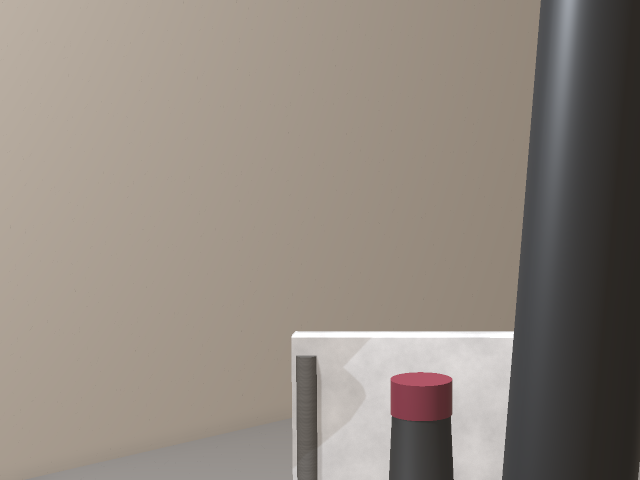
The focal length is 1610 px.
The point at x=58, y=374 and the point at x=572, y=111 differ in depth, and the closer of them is the point at x=572, y=111.
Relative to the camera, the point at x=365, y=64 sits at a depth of 5.18 metres.
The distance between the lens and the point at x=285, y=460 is 4.63 metres.
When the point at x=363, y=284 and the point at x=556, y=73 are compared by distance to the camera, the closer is the point at x=556, y=73.
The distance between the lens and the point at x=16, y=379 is 4.41 metres.
